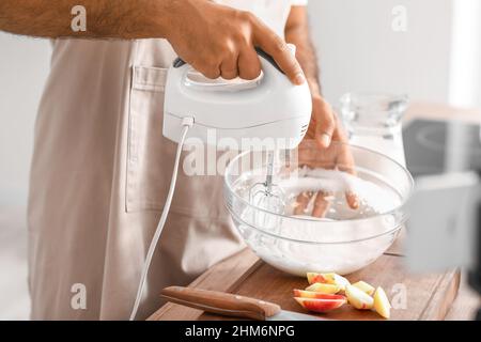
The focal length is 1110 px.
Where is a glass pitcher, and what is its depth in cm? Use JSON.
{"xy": [375, 122], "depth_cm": 176.7}
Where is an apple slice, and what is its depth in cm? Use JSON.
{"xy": [320, 304], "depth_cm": 138.3}
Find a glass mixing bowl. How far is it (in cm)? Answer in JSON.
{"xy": [340, 220], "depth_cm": 142.7}
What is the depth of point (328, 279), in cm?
143.7
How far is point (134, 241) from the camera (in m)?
1.633
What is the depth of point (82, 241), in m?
1.707
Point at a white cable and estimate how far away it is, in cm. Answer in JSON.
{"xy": [164, 217], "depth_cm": 139.7}
